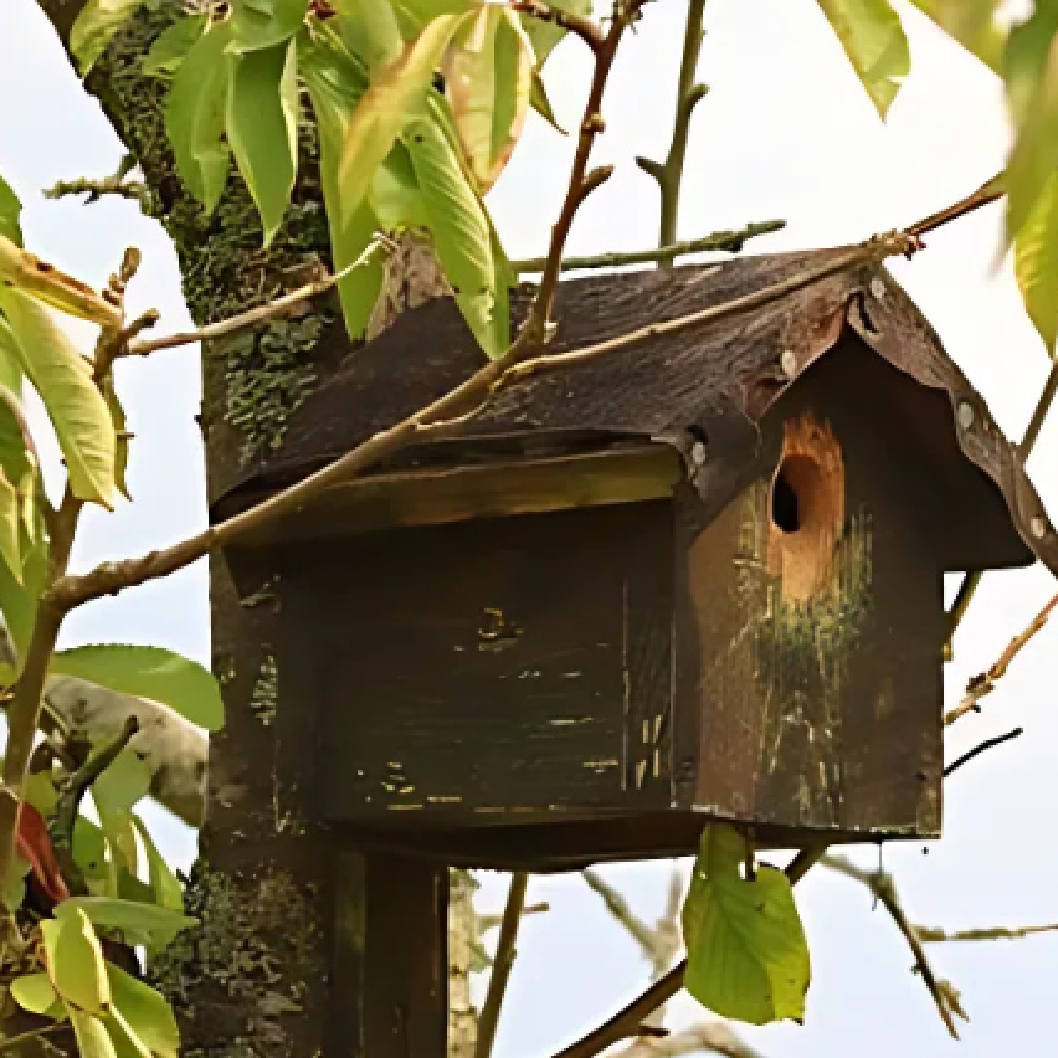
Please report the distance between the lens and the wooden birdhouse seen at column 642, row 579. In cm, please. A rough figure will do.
It's 118 centimetres away.
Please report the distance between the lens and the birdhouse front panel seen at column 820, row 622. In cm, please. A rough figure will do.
It's 123 centimetres away.
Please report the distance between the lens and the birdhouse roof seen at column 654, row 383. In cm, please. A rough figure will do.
It's 119 centimetres away.
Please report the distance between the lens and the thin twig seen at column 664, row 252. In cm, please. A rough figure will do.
It's 132 centimetres away.
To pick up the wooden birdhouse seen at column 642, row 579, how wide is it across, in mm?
It's about 192 millimetres across.
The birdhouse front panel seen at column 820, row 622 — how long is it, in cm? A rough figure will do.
Approximately 17 centimetres.
